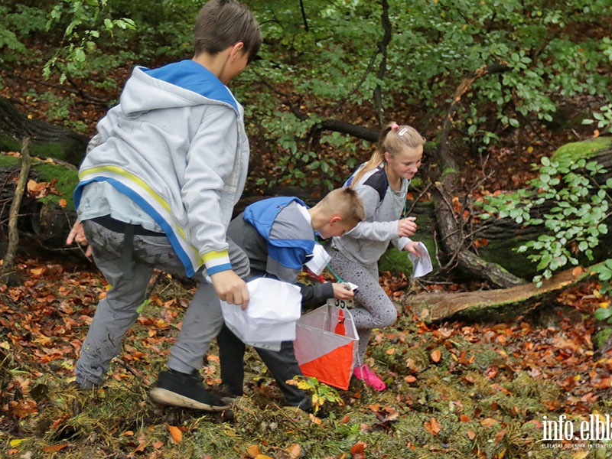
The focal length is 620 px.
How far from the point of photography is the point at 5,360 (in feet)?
11.3

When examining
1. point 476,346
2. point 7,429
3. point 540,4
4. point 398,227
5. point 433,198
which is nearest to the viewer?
point 7,429

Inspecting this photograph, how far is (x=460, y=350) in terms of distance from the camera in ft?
15.8

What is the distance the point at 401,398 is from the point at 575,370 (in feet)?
4.73

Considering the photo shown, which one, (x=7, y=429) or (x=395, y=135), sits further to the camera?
(x=395, y=135)

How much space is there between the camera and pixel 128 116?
8.66 feet

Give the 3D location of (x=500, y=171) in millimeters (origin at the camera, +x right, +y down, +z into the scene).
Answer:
(2778, -824, 8787)

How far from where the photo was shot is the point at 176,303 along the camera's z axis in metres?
5.43

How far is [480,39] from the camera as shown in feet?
25.1

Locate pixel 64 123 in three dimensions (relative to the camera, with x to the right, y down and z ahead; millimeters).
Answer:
(-3618, -1589, 9375)

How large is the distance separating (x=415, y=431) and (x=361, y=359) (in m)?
0.66

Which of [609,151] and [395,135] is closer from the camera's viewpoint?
[395,135]

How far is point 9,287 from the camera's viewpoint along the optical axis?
4.94 metres

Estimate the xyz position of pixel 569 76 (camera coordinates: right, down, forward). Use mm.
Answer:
(2904, -1682, 6772)

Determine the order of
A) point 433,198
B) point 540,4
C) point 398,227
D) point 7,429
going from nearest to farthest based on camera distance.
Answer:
point 7,429 → point 398,227 → point 433,198 → point 540,4

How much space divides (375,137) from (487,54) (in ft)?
4.91

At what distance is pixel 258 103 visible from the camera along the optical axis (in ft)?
27.3

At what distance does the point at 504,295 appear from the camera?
5.39 m

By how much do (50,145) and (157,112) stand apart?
4.59m

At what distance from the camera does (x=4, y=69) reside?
11.0 m

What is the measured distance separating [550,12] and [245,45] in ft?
19.2

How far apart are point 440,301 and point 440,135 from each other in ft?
7.98
